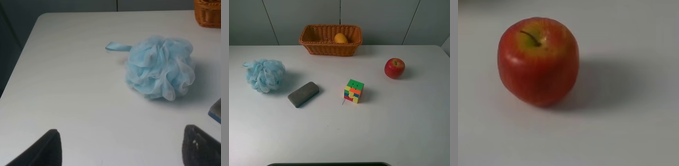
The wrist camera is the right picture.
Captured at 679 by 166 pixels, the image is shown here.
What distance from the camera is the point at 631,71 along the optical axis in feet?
1.762

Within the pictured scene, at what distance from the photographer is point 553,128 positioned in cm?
47.8

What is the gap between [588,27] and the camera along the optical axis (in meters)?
0.585

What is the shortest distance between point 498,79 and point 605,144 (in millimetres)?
135

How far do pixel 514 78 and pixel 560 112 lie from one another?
6.2 centimetres

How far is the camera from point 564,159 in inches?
17.82

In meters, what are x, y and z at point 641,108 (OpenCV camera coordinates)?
(0.075, 0.026, 0.501)

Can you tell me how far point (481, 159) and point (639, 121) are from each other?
0.157 m

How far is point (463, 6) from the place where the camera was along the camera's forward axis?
0.601 m

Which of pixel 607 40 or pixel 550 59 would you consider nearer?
pixel 550 59

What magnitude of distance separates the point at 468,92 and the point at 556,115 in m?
0.092

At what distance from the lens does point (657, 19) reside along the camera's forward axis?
0.601 meters

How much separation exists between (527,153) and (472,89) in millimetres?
99

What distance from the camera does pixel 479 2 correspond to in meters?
0.609

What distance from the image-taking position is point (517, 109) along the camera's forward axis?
493 mm

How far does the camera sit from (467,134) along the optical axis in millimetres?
469

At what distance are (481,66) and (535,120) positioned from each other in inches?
3.66

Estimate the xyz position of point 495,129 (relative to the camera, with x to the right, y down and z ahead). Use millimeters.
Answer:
(-69, 44, 475)

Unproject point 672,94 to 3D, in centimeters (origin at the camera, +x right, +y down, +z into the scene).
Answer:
(10.9, 1.3, 51.5)

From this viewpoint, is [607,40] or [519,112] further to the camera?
[607,40]
